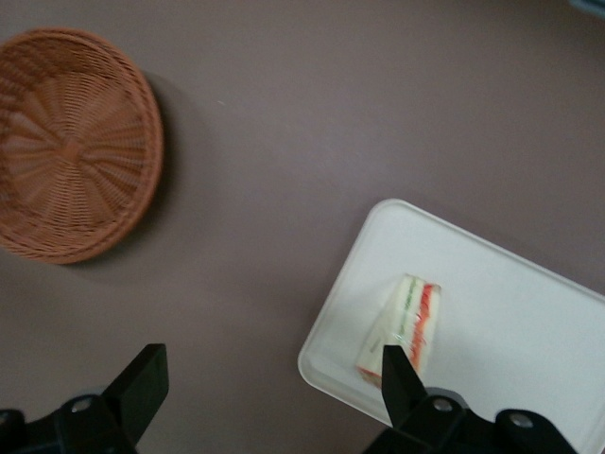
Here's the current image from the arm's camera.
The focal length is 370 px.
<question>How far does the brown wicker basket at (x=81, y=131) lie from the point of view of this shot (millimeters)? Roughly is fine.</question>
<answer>491 mm</answer>
